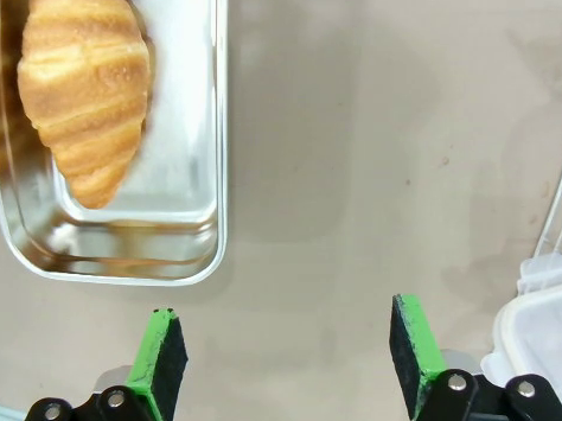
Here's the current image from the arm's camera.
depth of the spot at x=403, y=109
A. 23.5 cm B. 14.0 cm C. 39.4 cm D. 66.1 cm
A. 23.5 cm
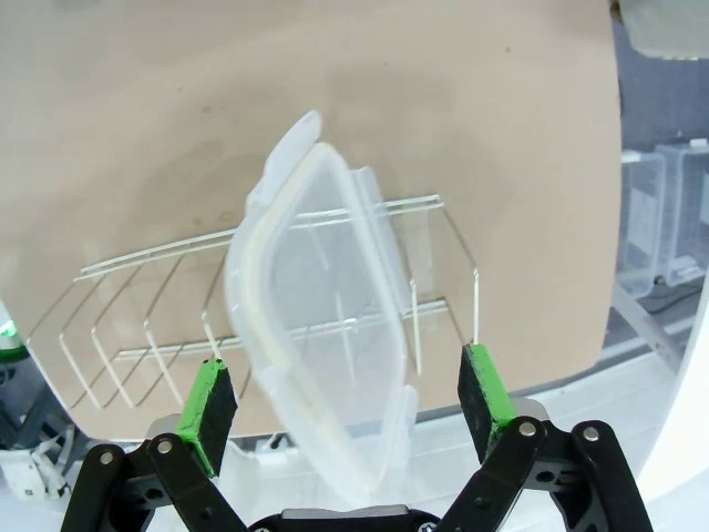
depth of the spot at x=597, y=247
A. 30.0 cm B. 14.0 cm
A. 30.0 cm
